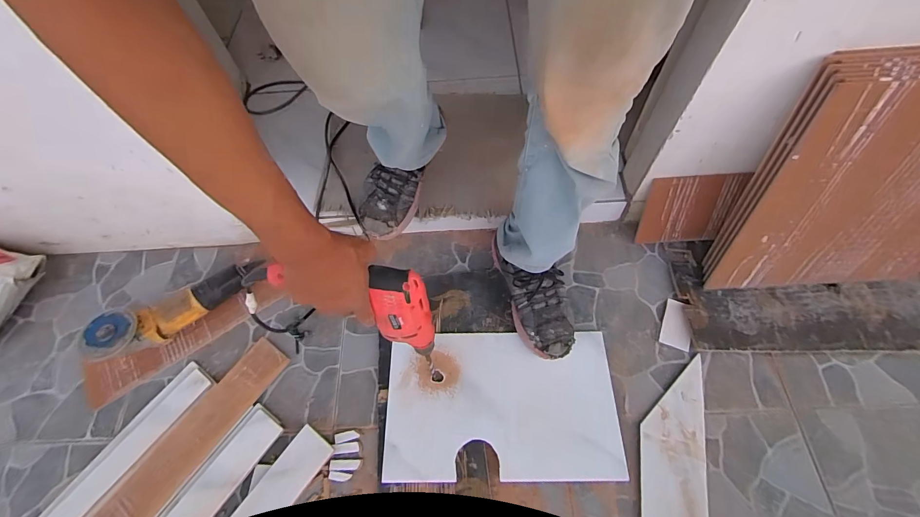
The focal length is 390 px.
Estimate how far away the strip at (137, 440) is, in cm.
66.0
